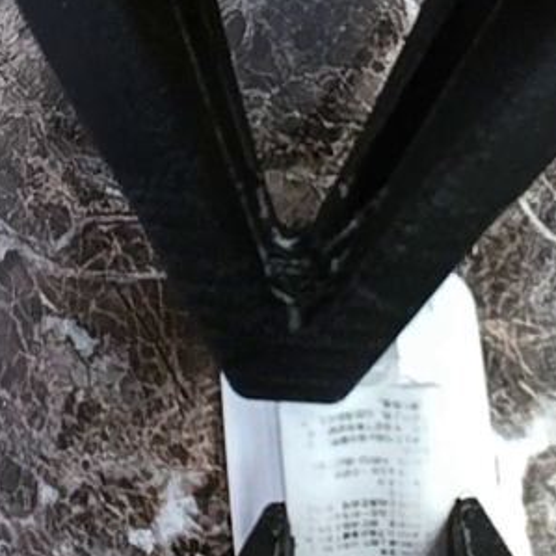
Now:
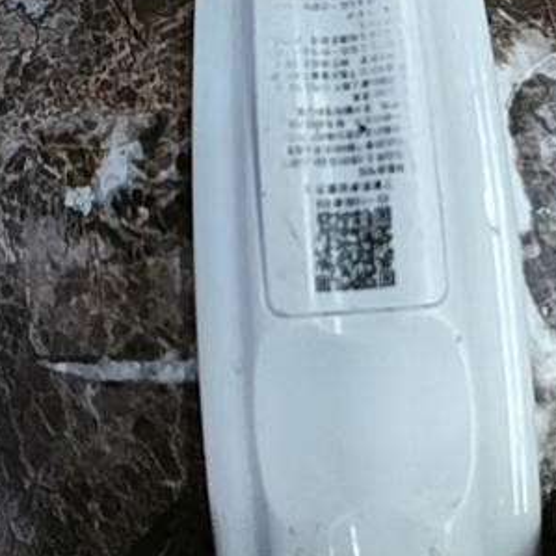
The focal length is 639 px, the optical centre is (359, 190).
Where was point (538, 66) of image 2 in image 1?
[553, 437]
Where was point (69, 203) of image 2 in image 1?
[133, 542]
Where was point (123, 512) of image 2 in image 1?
out of view
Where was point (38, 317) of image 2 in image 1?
out of view
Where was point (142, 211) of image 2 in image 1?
out of view
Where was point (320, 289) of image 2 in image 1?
out of view
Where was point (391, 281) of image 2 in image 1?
out of view
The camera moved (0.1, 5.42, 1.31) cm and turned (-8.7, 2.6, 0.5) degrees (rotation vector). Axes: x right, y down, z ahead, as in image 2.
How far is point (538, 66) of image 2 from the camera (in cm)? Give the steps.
In image 1: (553, 437)
Lens distortion: too large to triangulate
Depth ≈ 11.4 cm
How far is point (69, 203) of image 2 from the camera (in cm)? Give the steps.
In image 1: (133, 542)
Lens distortion: too large to triangulate
Depth ≈ 11.0 cm
